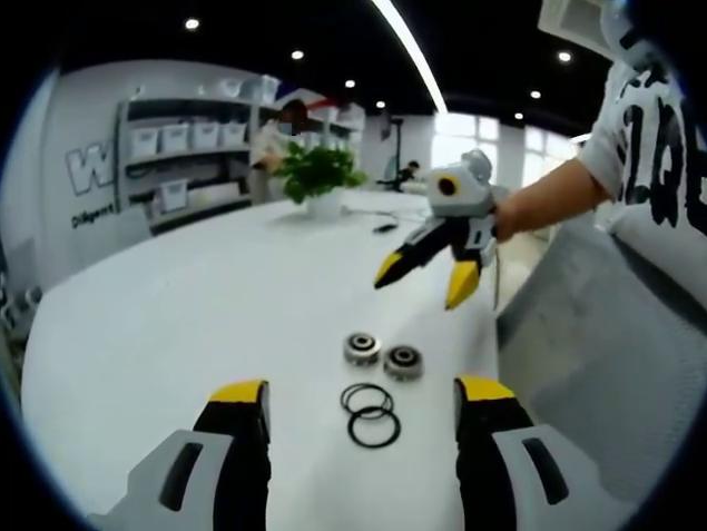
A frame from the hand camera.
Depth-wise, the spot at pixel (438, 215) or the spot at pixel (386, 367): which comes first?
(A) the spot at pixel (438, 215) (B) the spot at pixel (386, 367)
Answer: (B)
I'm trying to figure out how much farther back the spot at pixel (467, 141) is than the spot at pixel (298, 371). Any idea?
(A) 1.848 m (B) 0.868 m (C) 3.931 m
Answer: (C)
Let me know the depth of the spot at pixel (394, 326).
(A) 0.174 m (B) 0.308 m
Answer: (B)
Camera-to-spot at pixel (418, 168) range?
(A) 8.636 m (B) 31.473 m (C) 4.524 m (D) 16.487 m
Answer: (C)
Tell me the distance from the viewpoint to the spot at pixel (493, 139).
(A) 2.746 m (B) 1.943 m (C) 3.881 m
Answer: (C)
